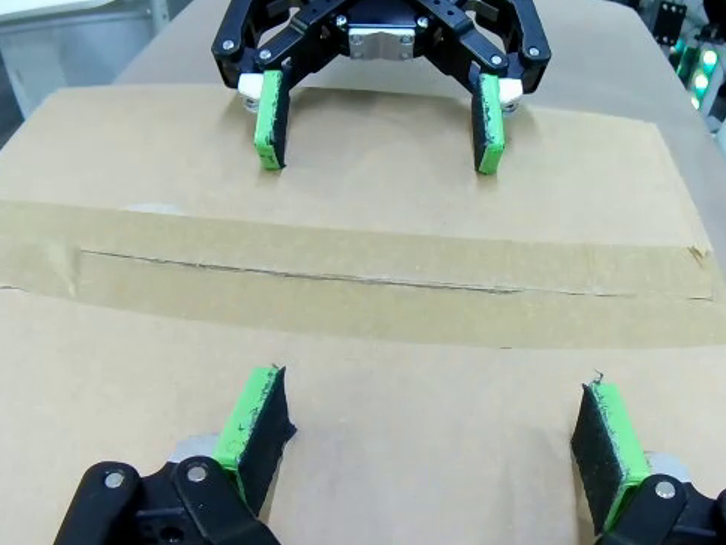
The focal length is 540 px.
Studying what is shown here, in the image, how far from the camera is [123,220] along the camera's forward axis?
20.9 cm

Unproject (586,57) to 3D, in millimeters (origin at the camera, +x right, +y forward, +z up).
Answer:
(239, 522, 232)

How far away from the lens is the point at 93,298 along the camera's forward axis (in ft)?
0.601

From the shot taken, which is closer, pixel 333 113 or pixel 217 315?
pixel 217 315

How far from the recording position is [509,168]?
226 mm

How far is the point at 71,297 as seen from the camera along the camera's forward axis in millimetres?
184

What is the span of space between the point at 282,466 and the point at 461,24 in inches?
7.40

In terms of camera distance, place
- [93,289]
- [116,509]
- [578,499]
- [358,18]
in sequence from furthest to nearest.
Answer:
[358,18], [93,289], [578,499], [116,509]

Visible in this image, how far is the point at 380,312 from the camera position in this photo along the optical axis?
17.8cm

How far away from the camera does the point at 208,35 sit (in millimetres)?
554

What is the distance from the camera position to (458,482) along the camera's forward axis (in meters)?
0.140

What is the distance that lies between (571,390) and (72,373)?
0.161 meters

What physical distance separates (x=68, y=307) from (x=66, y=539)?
125 mm

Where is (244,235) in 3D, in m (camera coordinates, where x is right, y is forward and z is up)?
(-0.045, 0.202, 0.014)

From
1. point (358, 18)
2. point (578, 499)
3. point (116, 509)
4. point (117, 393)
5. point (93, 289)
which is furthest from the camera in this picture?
point (358, 18)

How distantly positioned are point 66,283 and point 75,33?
1547 mm

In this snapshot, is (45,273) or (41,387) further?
(45,273)

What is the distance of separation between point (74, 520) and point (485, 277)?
5.84 inches

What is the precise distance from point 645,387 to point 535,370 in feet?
0.123

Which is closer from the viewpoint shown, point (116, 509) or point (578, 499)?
point (116, 509)

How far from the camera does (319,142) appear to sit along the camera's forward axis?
9.43 inches

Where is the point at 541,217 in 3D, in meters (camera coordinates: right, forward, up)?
(0.070, 0.206, 0.021)

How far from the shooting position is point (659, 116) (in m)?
0.449
